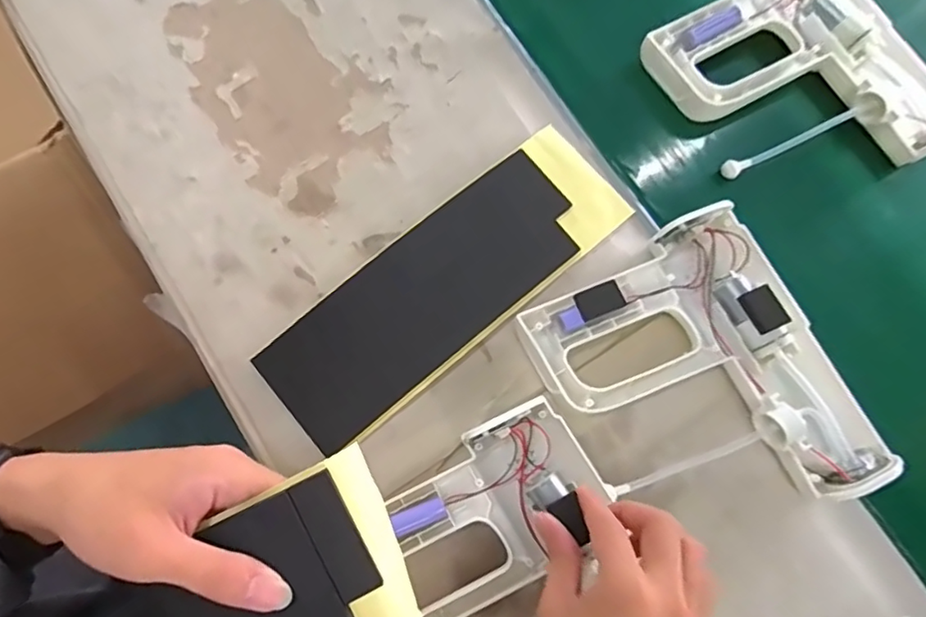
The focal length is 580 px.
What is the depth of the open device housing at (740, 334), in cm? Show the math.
Edges: (671, 222), (854, 500)
True size ≈ 23.1 cm
Size in the image = √((854 - 671)² + (500 - 222)²) = 333 px
Depth = focal length × true size / size in the image = 580 × 23.1 / 333 = 40.2 cm
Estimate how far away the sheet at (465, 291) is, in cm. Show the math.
Edges: (290, 415), (594, 167)
True size ≈ 28.9 cm
Size in the image = √((594 - 290)² + (415 - 167)²) = 392 px
Depth = focal length × true size / size in the image = 580 × 28.9 / 392 = 42.8 cm
